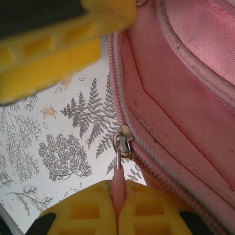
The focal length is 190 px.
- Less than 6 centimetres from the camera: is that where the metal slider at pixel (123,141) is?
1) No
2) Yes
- 1
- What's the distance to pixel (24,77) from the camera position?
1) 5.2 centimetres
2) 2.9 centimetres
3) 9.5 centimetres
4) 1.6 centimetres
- 3
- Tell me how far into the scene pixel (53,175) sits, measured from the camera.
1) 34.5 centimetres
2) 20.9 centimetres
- 2
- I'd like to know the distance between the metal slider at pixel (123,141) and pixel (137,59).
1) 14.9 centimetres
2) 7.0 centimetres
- 2
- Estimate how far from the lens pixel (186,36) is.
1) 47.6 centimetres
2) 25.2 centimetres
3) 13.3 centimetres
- 3
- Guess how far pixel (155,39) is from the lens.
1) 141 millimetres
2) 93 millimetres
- 1
